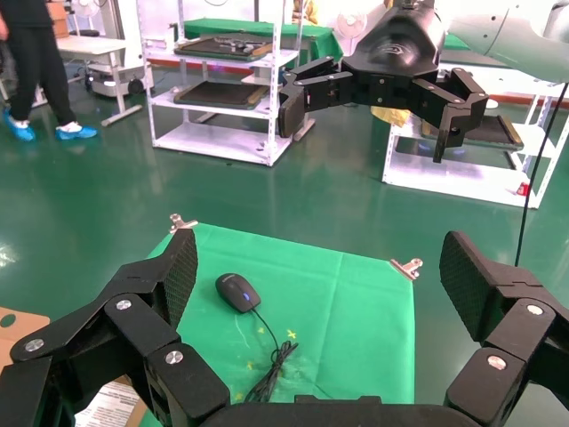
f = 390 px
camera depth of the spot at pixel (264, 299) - 0.789 metres
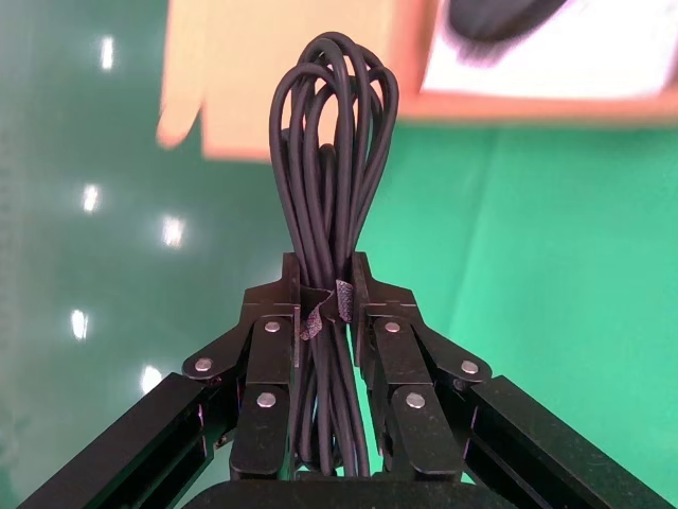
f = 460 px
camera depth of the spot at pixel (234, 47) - 0.413 metres
